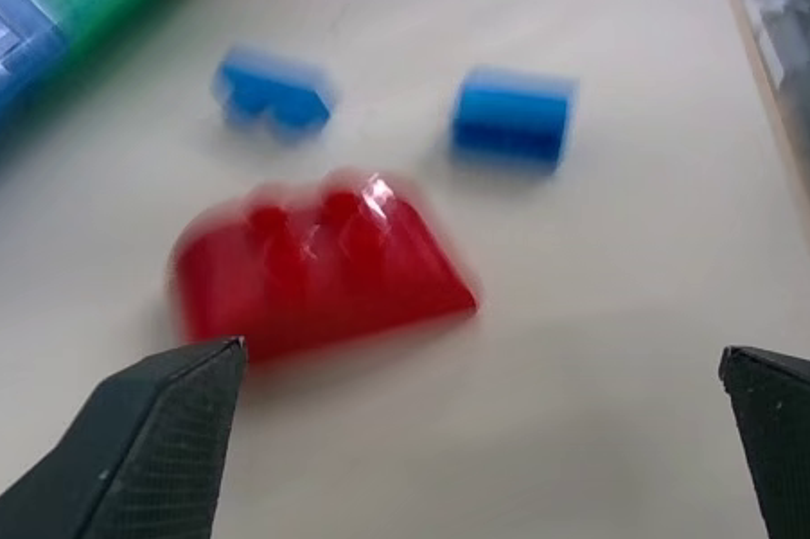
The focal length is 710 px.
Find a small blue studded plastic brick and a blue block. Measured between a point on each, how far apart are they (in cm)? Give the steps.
Small blue studded plastic brick: pixel (259, 85), depth ≈ 20.9 cm
Blue block: pixel (510, 114), depth ≈ 19.6 cm
Gap across the image ≈ 7.4 cm
Depth gap = 20.9 - 19.6 = 1.3 cm
Straight-line distance = √(gap across the image² + depth gap²) = √(7.4² + 1.3²) = 7.5 cm
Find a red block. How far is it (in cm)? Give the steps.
Location: (311, 270)
Opposite edges: (175, 297), (434, 235)
Apparent span = √((434 - 175)² + (297 - 235)²) = 266 px
Real span ≈ 5.7 cm
Distance from the camera = focal length × real span / apparent span = 710 × 5.7 / 266 = 15.2 cm
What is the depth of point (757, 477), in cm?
9.3
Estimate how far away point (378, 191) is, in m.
0.162
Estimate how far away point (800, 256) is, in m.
0.174
